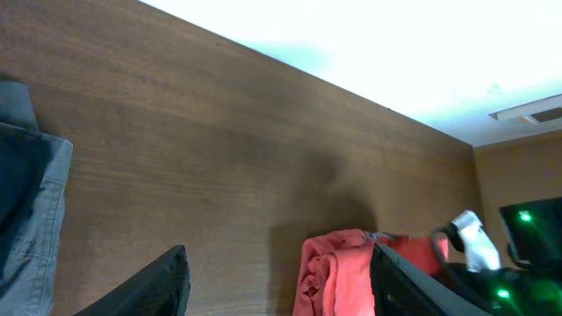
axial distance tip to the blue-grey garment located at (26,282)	88 mm.
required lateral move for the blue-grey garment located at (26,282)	Left.
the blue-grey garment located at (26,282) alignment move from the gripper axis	Left 203 mm, down 116 mm.
